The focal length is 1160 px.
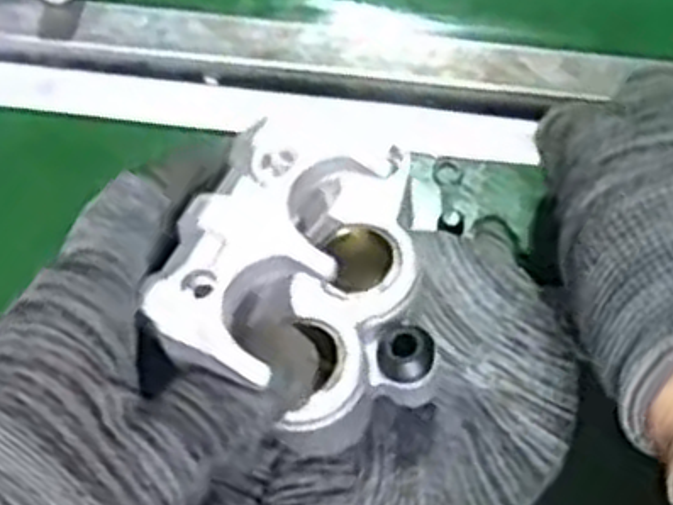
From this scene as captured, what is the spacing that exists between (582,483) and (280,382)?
0.122 meters

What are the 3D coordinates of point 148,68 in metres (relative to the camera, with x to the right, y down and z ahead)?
(-0.069, -0.067, 0.427)

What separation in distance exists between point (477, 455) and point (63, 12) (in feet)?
0.718

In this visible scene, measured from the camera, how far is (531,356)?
0.356 meters

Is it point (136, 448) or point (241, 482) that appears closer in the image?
point (136, 448)

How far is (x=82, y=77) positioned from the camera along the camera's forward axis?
434 millimetres

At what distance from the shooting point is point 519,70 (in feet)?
1.376

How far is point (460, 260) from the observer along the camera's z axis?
370 millimetres

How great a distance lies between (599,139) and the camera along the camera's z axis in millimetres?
308

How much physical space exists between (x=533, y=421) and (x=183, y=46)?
0.187 metres

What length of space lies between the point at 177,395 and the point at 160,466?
2.2 centimetres

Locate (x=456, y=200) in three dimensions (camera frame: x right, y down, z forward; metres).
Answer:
(0.042, -0.018, 0.409)

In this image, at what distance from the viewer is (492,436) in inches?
13.59

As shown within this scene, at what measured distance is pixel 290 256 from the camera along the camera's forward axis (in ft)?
0.976

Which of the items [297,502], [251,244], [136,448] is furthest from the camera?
[297,502]

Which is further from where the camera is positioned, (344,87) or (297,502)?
(344,87)

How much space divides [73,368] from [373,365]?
0.087 meters

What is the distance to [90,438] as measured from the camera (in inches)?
10.42

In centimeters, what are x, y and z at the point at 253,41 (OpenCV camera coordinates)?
(-3.0, -7.7, 42.3)

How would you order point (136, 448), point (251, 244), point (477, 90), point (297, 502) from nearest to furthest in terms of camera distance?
point (136, 448)
point (251, 244)
point (297, 502)
point (477, 90)

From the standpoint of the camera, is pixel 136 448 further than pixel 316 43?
No

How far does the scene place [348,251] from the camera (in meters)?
0.333

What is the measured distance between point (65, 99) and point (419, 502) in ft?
0.660
